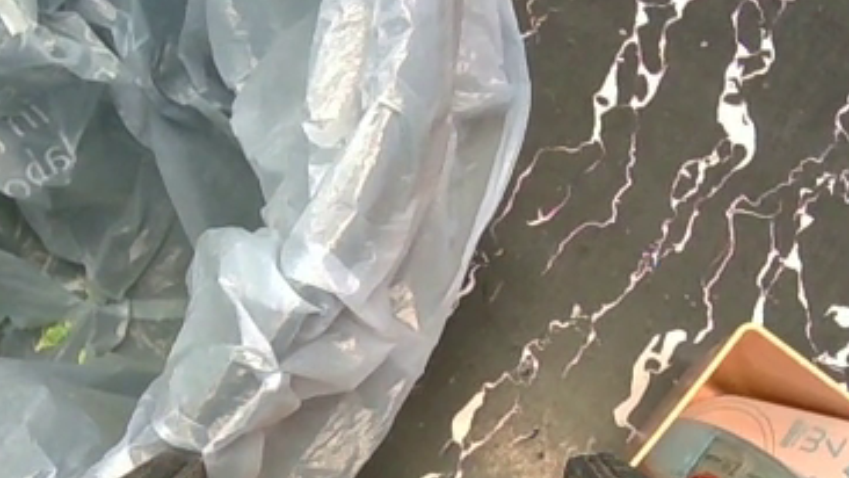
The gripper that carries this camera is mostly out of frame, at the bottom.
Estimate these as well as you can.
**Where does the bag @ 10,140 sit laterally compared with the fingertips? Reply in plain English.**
4.8 in to the left, approximately.

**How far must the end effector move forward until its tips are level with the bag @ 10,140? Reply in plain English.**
The bag @ 10,140 is 6.8 in ahead.

